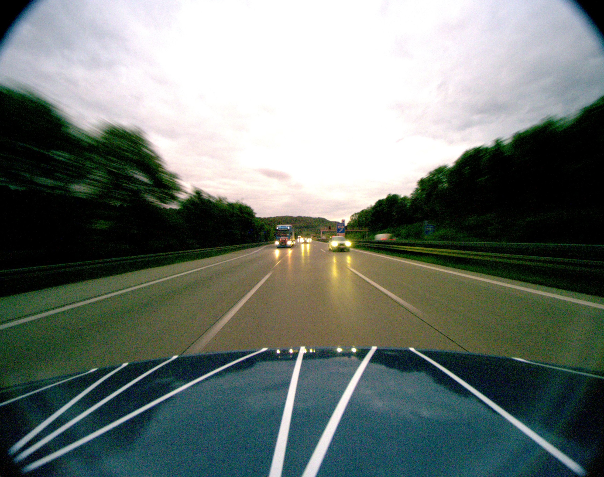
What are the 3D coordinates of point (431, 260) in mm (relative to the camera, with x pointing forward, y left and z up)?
(12058, -7286, -1098)

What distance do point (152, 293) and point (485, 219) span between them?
52.3 meters

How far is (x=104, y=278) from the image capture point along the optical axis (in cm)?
950

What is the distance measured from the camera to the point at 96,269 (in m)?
9.23

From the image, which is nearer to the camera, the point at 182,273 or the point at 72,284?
the point at 72,284

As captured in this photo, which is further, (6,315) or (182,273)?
(182,273)

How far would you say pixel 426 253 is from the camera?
12861mm

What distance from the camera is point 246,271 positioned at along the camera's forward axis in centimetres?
1097

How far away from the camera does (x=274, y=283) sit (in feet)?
25.6

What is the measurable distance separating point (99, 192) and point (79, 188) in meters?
8.65

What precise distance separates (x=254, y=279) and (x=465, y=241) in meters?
12.1

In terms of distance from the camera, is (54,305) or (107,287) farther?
(107,287)

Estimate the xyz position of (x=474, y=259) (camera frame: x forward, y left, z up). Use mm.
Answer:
(9232, -7434, -806)

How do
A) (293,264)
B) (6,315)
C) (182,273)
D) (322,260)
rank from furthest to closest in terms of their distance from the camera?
(322,260), (293,264), (182,273), (6,315)

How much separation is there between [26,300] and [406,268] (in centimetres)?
1409

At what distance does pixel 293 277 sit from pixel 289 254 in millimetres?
12434

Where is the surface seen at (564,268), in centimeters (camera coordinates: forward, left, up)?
(607, -750, -79)

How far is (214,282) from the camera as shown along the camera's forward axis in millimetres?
8228

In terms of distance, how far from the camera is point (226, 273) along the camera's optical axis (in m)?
10.4

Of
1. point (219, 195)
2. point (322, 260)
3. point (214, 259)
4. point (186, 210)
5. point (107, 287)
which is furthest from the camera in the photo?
point (219, 195)

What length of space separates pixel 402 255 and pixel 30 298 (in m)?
18.1

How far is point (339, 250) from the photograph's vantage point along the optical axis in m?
25.2

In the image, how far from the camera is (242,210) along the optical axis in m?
47.6
